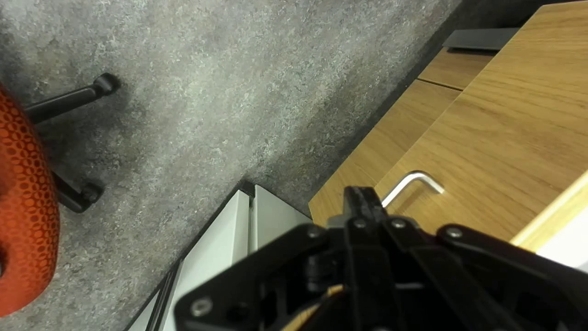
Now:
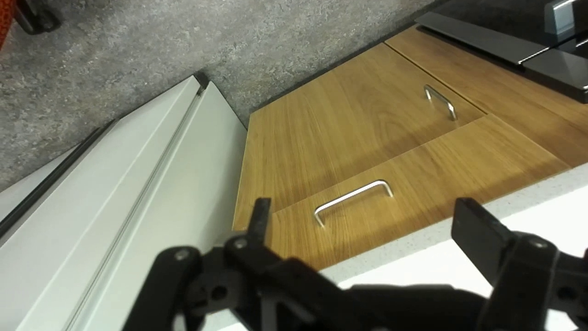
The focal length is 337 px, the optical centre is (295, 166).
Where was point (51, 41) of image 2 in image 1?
[100, 208]
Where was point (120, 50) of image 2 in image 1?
[163, 191]
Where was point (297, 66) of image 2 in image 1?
[335, 135]
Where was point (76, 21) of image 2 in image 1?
[116, 181]
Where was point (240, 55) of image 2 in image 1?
[274, 149]
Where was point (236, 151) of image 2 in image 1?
hidden
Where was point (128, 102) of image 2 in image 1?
[185, 235]
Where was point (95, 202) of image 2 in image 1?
out of view
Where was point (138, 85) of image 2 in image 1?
[189, 216]
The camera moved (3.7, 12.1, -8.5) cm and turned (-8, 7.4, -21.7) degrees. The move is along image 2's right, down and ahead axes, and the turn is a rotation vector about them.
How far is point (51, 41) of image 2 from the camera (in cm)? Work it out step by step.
Same point in image 1: (100, 208)
Lens distortion: small
Corrected for the turn = (100, 208) rotated by (8, -7.4, 21.7) degrees = (43, 72)
Disparity in y = 72 - 41 = 31 px
Pixels from centre = 72 - 166 = -94 px
Depth = (focal length * move down - pixels from centre * move ahead) / disparity = (337 * 12.1 - (-94) * (-8.5)) / 31 = (4077.7 - 799) / 31 = 3278.7 / 31 = 105.8 cm
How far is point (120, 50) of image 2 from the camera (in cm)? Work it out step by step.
Same point in image 1: (163, 191)
Lens distortion: small
Corrected for the turn = (163, 191) rotated by (8, -7.4, 21.7) degrees = (118, 82)
Disparity in y = 82 - 50 = 32 px
Pixels from centre = 82 - 166 = -84 px
Depth = (focal length * move down - pixels from centre * move ahead) / disparity = (337 * 12.1 - (-84) * (-8.5)) / 32 = (4077.7 - 714) / 32 = 3363.7 / 32 = 105.1 cm
